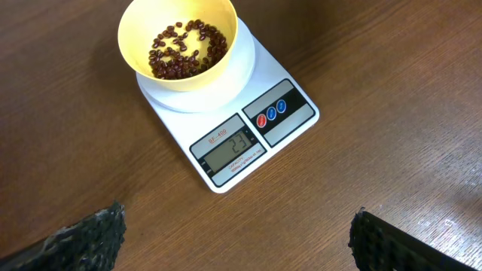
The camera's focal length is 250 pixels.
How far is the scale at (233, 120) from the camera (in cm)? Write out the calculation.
True span ≈ 15.2 cm
Opposite edges: (174, 138), (276, 61)
Apparent span = √((276 − 174)² + (138 − 61)²) = 128 px
Depth = focal length × true span ÷ apparent span = 250 × 15.2 ÷ 128 = 29.7 cm
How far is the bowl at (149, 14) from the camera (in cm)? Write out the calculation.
True span ≈ 11.5 cm
Opposite edges: (119, 45), (233, 45)
Apparent span = 233 − 119 = 114 px
Depth = focal length × true span ÷ apparent span = 250 × 11.5 ÷ 114 = 25.2 cm
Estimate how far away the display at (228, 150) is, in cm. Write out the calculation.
True span ≈ 5.1 cm
Opposite edges: (209, 165), (246, 137)
Apparent span = √((246 − 209)² + (165 − 137)²) = 46 px
Depth = focal length × true span ÷ apparent span = 250 × 5.1 ÷ 46 = 27.7 cm
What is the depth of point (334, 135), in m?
0.292
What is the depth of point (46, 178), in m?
0.287
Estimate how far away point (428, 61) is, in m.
0.317
